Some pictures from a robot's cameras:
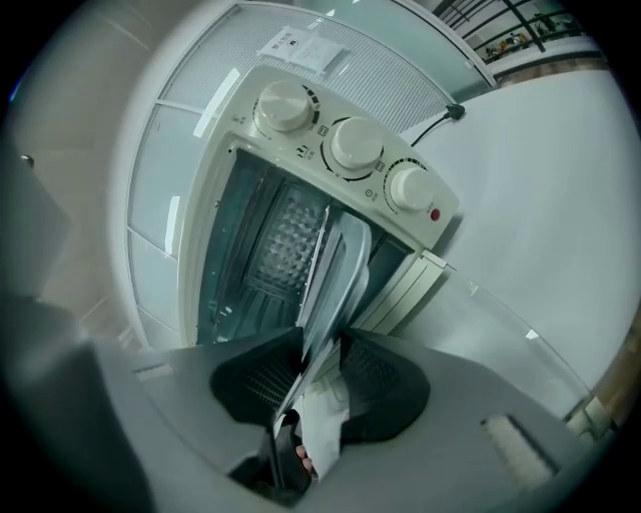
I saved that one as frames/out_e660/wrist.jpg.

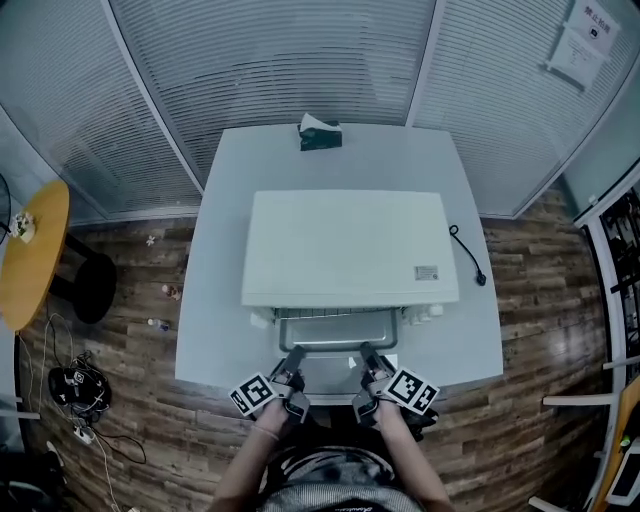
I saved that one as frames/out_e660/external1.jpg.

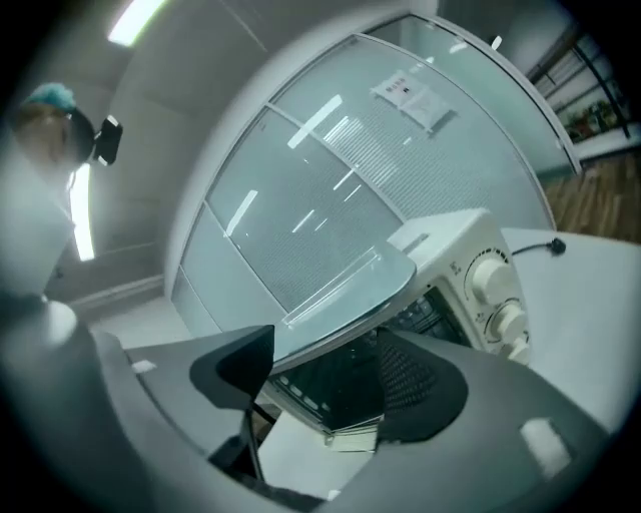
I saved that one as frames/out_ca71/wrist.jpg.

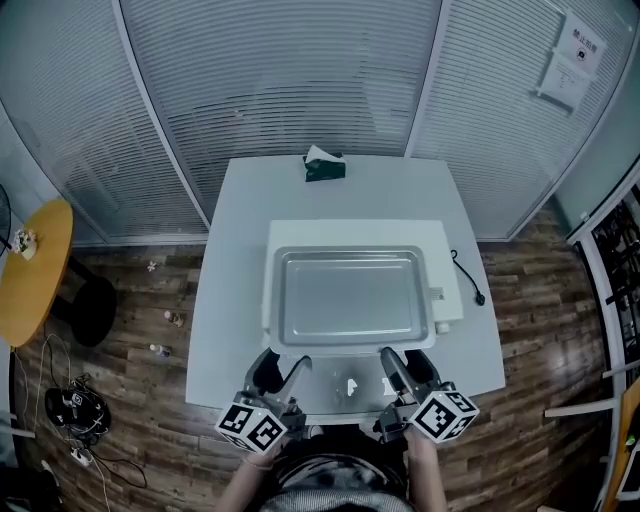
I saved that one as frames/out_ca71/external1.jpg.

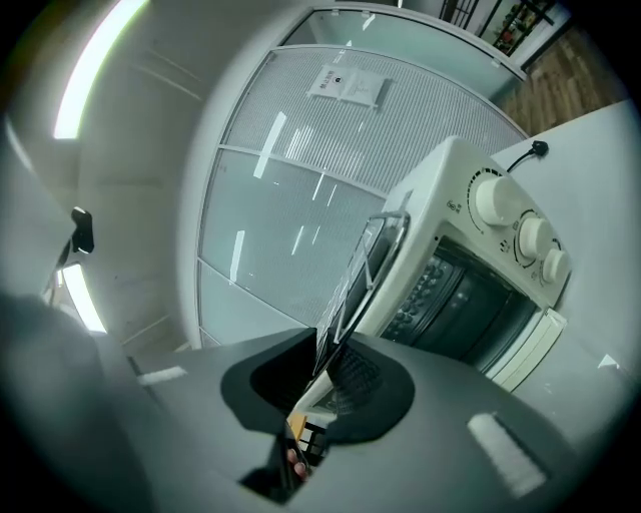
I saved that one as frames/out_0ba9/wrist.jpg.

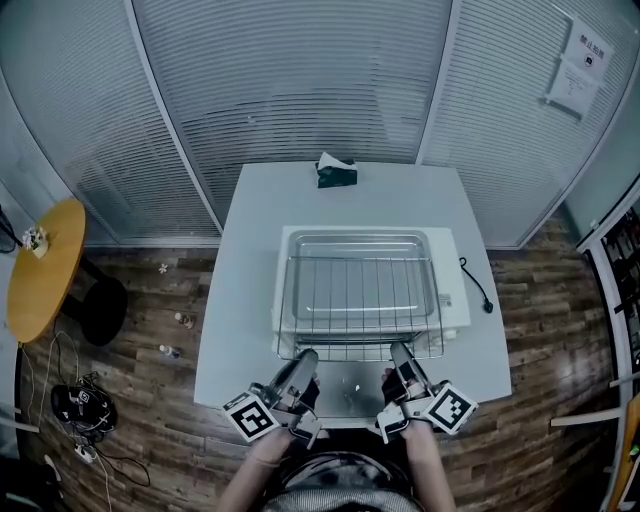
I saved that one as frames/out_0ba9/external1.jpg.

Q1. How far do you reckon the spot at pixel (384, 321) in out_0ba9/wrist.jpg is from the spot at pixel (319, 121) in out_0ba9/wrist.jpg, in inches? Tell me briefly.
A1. Estimated: 42.5 inches.

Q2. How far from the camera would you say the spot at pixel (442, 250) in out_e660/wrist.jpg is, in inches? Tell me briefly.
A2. About 6.1 inches from the camera.

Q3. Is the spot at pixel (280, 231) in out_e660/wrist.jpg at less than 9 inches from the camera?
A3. No

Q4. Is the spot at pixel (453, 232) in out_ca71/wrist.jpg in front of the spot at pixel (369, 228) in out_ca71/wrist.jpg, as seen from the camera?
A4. Yes

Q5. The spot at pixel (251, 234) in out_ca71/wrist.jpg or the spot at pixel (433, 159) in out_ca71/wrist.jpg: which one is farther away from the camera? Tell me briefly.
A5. I think the spot at pixel (251, 234) in out_ca71/wrist.jpg.

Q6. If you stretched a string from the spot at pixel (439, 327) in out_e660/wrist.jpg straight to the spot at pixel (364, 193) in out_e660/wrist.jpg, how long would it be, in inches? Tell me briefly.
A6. They're about 5.9 inches apart.

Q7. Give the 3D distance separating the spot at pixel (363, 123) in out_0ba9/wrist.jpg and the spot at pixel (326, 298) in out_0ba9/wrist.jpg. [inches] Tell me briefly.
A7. Approximately 44.3 inches.

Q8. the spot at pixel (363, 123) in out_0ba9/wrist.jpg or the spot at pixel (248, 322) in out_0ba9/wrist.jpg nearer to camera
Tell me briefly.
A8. That would be the spot at pixel (363, 123) in out_0ba9/wrist.jpg.

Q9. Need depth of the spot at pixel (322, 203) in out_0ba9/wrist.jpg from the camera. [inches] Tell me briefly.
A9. That's 34.4 inches.

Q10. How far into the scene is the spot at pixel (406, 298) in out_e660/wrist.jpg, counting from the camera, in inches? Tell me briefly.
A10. Depth: 5.9 inches.

